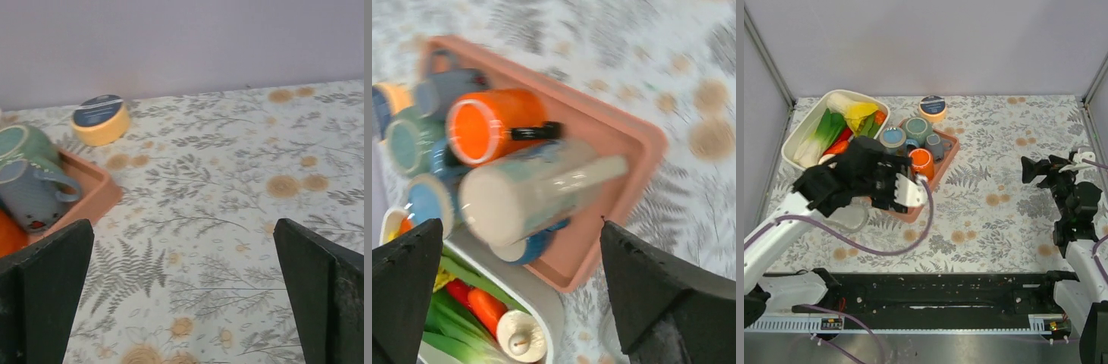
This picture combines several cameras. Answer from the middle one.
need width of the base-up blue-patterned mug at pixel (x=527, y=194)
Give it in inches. 3.0 in.
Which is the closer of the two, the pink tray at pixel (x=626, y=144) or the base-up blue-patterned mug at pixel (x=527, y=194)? The base-up blue-patterned mug.
